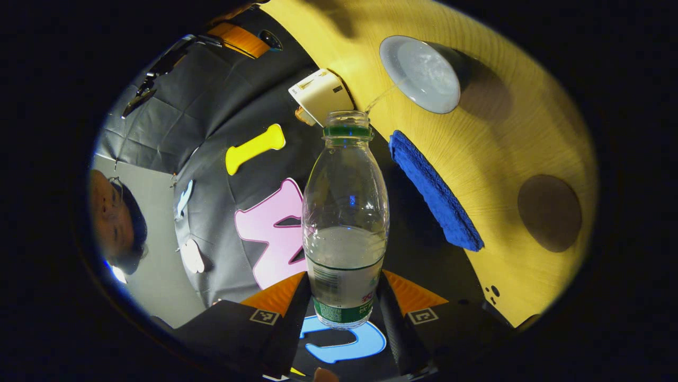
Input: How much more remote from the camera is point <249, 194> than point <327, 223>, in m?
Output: 0.438 m
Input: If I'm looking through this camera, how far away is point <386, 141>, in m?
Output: 0.493 m
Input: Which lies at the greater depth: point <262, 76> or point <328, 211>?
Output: point <262, 76>
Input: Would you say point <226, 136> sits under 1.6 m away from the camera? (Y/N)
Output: Y
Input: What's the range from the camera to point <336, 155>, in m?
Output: 0.094 m
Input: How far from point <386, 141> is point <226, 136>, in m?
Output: 0.732 m
